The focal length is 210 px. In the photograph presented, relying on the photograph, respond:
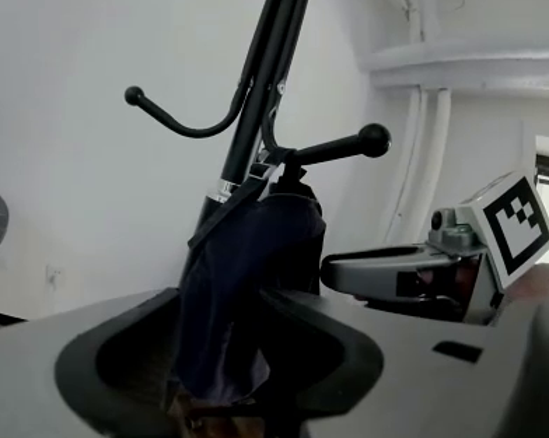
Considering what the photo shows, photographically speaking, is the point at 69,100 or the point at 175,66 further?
the point at 175,66

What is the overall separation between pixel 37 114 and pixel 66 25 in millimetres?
350

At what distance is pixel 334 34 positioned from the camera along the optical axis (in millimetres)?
1044

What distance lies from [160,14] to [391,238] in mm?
1679

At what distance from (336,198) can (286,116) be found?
691 mm

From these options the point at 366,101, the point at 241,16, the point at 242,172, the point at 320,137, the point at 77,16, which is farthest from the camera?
the point at 366,101

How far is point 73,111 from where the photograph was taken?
0.448 meters

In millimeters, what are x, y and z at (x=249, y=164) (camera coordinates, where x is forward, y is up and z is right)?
(217, 57, -25)

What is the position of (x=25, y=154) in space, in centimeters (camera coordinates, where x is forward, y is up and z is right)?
(38.4, 19.3, -83.8)

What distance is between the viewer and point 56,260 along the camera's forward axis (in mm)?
562

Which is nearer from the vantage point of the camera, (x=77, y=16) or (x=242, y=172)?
(x=242, y=172)

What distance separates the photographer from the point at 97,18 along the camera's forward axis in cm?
36.4

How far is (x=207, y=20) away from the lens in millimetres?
611

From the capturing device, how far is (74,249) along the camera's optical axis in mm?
600

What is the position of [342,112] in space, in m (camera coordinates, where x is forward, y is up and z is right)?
(1.266, 0.660, 0.461)

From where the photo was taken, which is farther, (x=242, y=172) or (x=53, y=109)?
(x=53, y=109)

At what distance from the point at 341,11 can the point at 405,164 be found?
42.76 inches

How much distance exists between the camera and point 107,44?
0.428 metres

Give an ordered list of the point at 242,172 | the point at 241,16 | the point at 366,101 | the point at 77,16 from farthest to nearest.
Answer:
the point at 366,101 → the point at 241,16 → the point at 77,16 → the point at 242,172

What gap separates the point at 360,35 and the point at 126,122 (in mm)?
1654

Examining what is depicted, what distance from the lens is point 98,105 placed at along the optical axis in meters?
0.498

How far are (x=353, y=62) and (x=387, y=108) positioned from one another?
490 mm

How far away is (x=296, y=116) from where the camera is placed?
1.047 m
